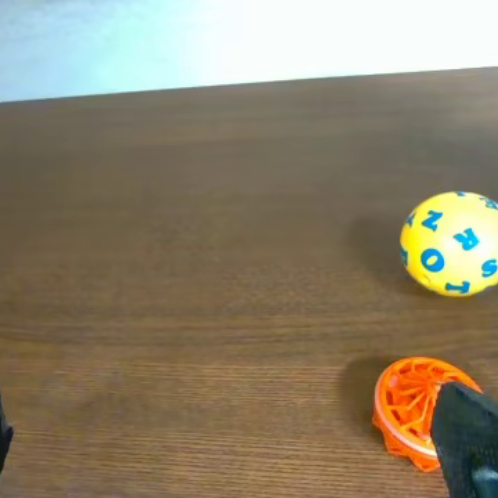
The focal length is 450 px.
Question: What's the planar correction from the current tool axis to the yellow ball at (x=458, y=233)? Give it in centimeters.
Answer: It's 13.3 cm right and 3.1 cm down in the gripper's frame.

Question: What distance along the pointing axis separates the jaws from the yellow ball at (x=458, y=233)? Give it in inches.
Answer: Estimated 6.4 in.

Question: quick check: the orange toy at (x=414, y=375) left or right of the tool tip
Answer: Right, that's it.

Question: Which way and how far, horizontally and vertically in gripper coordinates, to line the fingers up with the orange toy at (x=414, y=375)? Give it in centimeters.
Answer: The alignment correction needed for the orange toy at (x=414, y=375) in the gripper's own frame is 9.6 cm right and 8.5 cm down.

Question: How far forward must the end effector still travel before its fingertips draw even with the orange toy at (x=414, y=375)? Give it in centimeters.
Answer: About 10.5 cm.

